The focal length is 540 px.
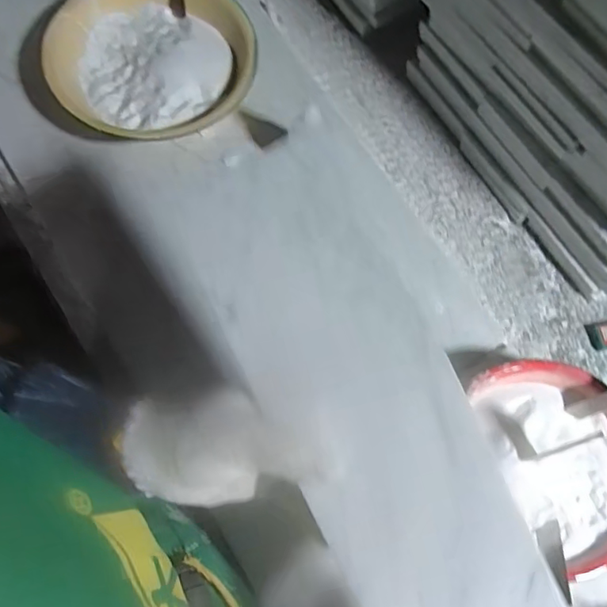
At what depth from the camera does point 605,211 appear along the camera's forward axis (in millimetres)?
472

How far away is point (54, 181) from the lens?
551 millimetres

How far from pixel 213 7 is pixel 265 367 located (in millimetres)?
432

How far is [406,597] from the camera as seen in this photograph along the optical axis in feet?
0.852

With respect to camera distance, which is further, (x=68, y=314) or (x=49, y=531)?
(x=68, y=314)

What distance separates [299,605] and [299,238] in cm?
27.8

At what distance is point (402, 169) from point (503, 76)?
4.66 inches

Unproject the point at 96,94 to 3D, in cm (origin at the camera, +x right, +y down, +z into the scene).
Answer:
(-19.2, -18.7, 57.6)

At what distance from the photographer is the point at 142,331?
498 millimetres

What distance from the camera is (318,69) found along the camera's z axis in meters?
0.626

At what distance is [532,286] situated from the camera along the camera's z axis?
513 millimetres

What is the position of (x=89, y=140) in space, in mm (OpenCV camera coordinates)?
(-200, -145, 573)

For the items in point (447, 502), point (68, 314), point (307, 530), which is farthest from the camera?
point (68, 314)

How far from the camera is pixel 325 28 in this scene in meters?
0.642

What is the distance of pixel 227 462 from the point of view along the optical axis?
0.898 ft

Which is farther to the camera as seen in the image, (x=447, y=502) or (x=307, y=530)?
(x=307, y=530)

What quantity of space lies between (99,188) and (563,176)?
42.2 centimetres

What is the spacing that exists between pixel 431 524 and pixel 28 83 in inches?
21.89

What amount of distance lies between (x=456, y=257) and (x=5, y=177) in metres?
0.438

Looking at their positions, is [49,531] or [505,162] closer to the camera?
[49,531]

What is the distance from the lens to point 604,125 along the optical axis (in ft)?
1.429

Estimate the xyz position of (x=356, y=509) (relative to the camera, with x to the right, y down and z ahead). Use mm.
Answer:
(29, 110, 264)

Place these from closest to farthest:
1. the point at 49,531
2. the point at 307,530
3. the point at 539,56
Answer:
the point at 49,531
the point at 307,530
the point at 539,56
